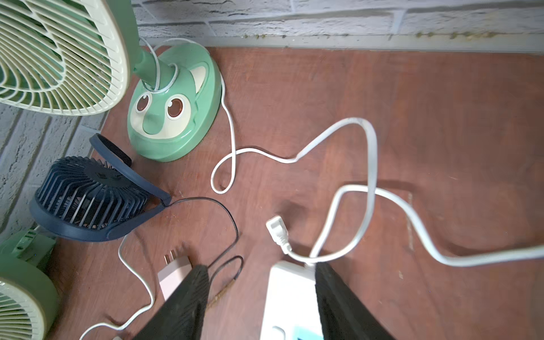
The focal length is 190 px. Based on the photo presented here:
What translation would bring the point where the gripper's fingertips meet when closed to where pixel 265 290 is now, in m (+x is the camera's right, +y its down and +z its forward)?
(-0.002, 0.091, 0.143)

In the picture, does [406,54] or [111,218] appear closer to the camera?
[406,54]

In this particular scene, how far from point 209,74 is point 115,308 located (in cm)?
41.0

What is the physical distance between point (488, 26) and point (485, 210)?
0.613 feet

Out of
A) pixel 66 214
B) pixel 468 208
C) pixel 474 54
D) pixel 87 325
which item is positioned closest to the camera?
pixel 468 208

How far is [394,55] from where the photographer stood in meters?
0.234

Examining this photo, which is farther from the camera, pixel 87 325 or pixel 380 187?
pixel 87 325

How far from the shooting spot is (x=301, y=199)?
24.2cm

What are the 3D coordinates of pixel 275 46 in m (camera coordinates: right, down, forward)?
(0.015, -0.182, 0.303)

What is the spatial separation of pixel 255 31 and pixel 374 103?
212mm

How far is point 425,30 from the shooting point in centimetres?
22.9

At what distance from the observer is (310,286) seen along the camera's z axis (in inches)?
7.35

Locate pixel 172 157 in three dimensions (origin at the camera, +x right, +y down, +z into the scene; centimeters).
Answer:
(-16.3, -1.9, 33.1)

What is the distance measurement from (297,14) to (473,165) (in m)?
0.259

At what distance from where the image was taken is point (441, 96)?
205 millimetres

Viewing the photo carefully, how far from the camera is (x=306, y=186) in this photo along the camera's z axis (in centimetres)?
24.3

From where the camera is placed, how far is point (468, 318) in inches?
6.56

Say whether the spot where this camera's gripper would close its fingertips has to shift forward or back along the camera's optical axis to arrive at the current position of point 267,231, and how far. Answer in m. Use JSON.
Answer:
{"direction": "forward", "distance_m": 0.156}

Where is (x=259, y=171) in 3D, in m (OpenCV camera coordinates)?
(-0.009, 0.003, 0.273)

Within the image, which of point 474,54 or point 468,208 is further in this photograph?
point 474,54

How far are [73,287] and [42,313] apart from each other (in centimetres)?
5.7

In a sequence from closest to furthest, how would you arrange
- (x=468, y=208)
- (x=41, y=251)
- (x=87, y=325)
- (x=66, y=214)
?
(x=468, y=208), (x=66, y=214), (x=87, y=325), (x=41, y=251)

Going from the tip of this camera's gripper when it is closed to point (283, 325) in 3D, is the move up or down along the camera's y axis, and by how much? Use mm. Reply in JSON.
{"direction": "down", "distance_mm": 93}

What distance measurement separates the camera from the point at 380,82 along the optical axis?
0.766 feet

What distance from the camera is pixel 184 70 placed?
339 millimetres

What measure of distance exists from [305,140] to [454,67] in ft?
0.569

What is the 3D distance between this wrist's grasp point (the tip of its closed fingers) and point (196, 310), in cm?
3.4
